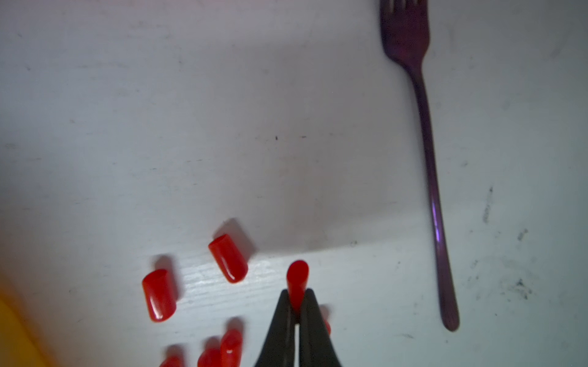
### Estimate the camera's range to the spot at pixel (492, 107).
about 11.0 cm

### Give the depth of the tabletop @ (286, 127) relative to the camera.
about 10.1 cm

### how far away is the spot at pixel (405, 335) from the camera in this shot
about 13.5 cm

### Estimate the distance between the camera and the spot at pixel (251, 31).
about 9.1 cm

